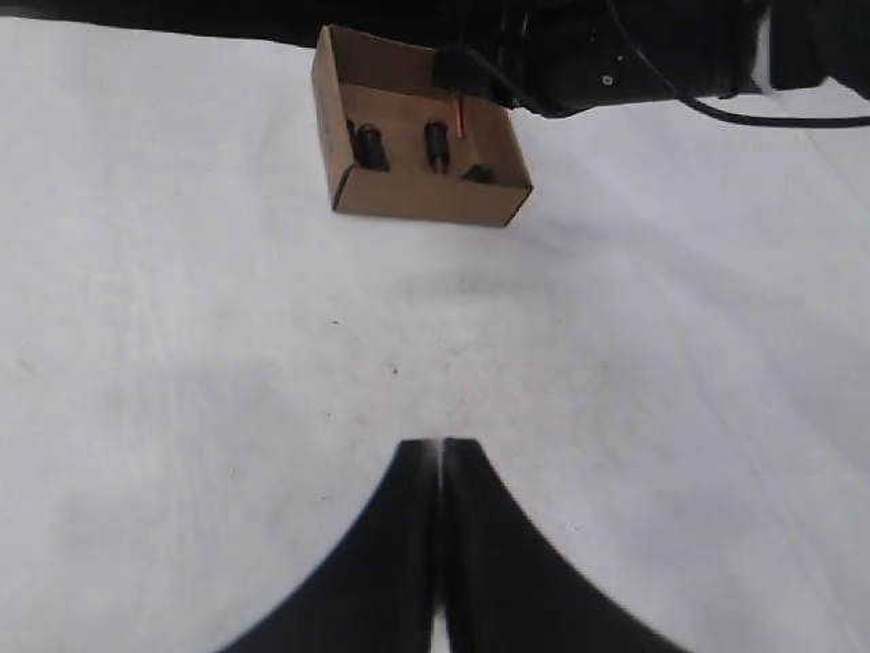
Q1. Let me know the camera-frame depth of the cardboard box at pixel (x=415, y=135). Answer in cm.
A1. 58.6 cm

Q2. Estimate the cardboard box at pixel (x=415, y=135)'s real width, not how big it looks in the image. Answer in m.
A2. 0.160 m

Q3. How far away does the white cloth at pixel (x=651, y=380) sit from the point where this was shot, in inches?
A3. 20.7 in

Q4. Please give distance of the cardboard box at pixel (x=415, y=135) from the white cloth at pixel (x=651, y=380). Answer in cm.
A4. 28.4 cm

